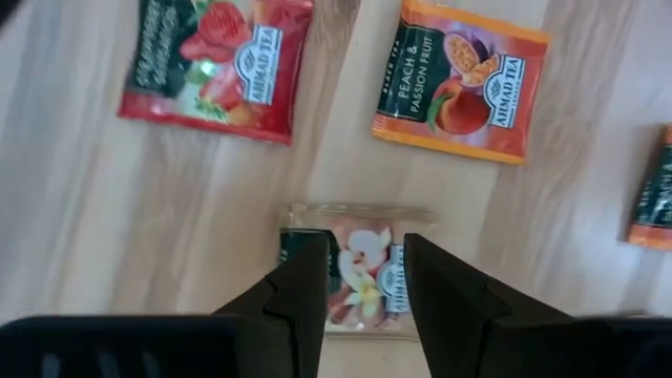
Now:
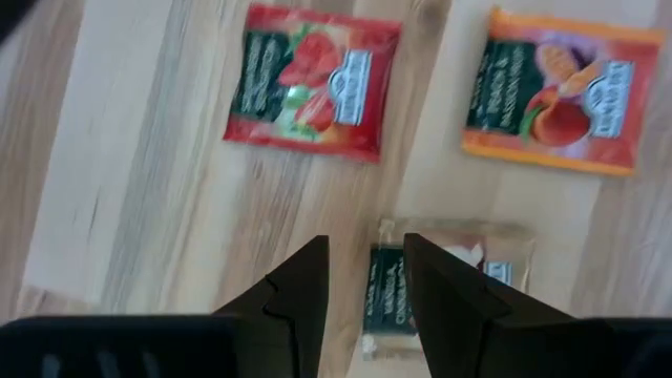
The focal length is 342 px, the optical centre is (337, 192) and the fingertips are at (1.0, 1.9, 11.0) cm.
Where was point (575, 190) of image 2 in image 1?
[475, 176]
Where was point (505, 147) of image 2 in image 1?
[413, 133]
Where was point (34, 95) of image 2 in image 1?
out of view
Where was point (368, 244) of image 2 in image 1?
[278, 228]
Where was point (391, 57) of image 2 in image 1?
[303, 35]
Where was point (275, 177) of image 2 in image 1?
[179, 158]
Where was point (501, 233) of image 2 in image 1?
[408, 218]
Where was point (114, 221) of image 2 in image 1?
out of view
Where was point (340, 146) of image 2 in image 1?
[250, 126]
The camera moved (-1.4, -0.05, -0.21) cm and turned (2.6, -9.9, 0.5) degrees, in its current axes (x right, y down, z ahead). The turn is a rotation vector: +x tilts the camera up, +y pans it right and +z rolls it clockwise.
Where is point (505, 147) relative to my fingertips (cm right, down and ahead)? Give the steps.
Match in image 1: (413, 133)
Lens distortion: small
Without the rotation = (413, 133) rotated by (-2.6, 9.9, -0.5) degrees = (477, 145)
Shift in x = 477 - 505 = -28 px
Pixels from centre = 477 - 337 = 140 px
Depth = (focal length * move right - pixels from centre * move ahead) / shift = (342 * (-1.4) - 140 * (-0.21)) / (-28) = (-478.8 - (-29.4)) / (-28) = -449.4 / (-28) = 16.1 cm
Right of the camera = (x - centre x) * depth / focal length = (505 - 337) * 16.1 / 342 = 7.9 cm
Down from the camera = (y - centre y) * depth / focal length = (147 - 192) * 16.1 / 342 = -2.1 cm
From the fingertips = (right, down, depth) - fingertips = (7.9, -2.1, 16.1) - (1.0, 1.9, 11.0) = (6.9, -4.0, 5.1) cm
Between the fingers? no
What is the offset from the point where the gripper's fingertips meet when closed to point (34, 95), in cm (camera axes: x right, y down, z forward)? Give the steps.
Match in image 1: out of view, so can't triangulate
Estimated depth: about 17.2 cm
Right of the camera: about -15.5 cm
Down from the camera: about -5.0 cm
From the fingertips = (right, down, depth) - fingertips = (-15.5, -5.0, 17.2) - (1.0, 1.9, 11.0) = (-16.5, -6.9, 6.2) cm
Between the fingers? no
